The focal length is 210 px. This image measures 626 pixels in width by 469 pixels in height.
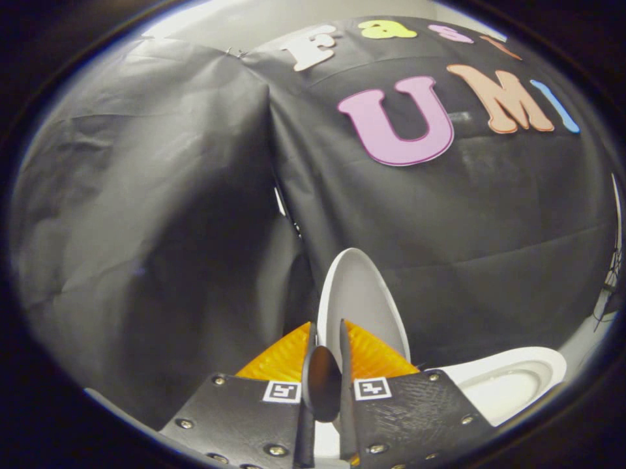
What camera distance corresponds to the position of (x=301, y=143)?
0.622 m

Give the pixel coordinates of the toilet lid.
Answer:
(361,292)

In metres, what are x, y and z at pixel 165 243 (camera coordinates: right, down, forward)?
(-0.242, 0.015, 0.290)

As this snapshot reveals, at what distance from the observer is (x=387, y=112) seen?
0.506m

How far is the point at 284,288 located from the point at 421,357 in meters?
0.655

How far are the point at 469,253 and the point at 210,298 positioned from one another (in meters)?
0.680

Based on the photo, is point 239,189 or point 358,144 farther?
point 358,144

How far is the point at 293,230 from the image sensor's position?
2.032 feet

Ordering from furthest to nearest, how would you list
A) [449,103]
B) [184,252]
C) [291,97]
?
1. [291,97]
2. [449,103]
3. [184,252]

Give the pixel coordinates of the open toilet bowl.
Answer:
[508, 384]

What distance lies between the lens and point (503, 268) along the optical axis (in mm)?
463

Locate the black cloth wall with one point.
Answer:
(165,228)

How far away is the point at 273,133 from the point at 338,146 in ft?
0.738

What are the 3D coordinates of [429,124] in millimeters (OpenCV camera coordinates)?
(322, -367, 464)

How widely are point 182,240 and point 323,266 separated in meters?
0.415

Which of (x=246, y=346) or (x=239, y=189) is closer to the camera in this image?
(x=246, y=346)

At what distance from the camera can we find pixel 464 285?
1.745 feet

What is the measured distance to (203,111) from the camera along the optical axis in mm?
414

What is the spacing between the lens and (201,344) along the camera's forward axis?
303 millimetres

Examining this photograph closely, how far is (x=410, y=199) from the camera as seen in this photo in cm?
55.0
